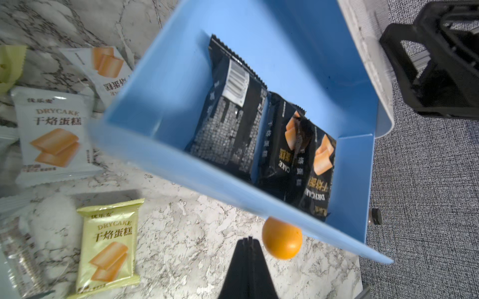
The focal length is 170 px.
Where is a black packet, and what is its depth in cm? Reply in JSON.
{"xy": [223, 142], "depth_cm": 9.0}
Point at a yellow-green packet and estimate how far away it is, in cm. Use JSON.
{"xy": [110, 222], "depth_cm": 16.6}
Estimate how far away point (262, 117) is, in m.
0.122
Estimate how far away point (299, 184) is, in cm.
11.4
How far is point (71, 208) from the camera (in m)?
0.160
